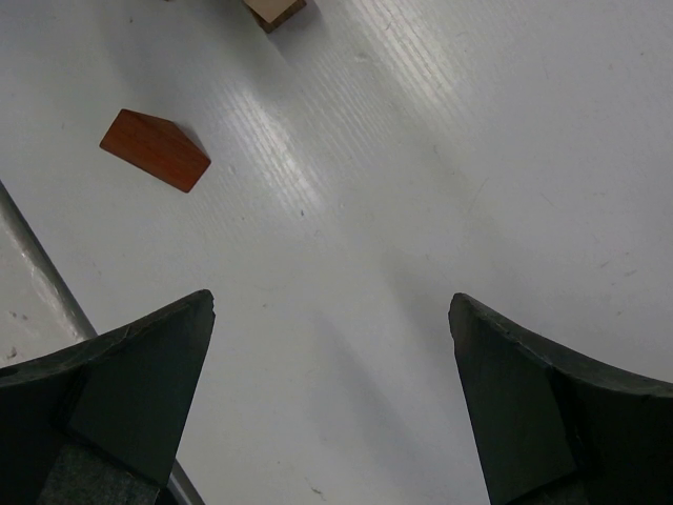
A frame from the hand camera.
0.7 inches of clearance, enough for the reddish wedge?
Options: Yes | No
No

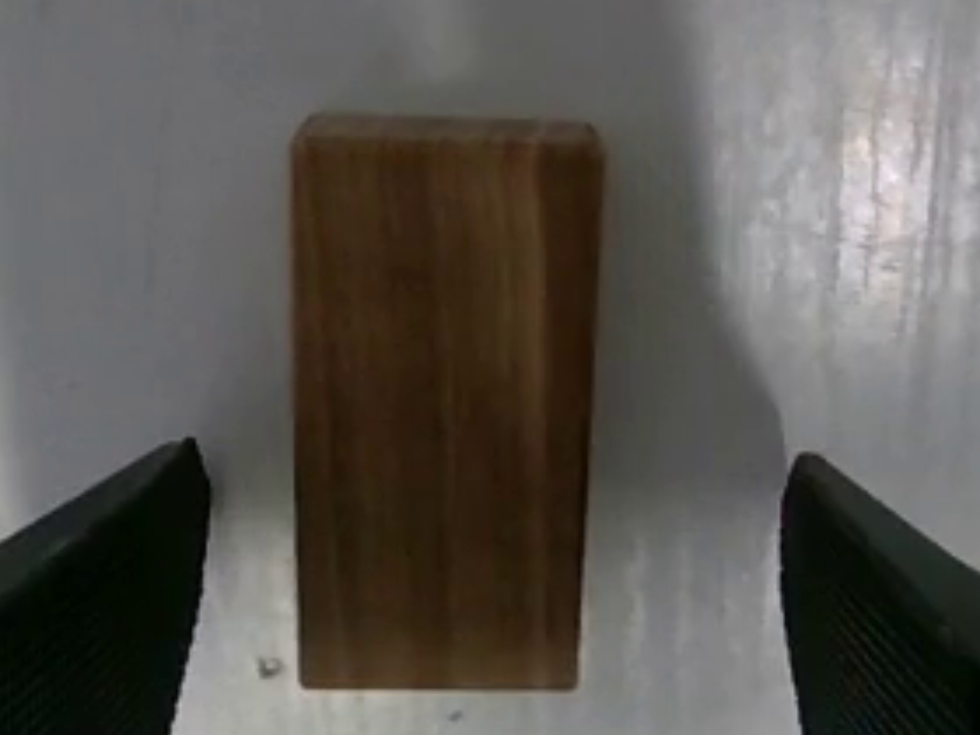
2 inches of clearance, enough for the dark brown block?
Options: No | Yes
Yes

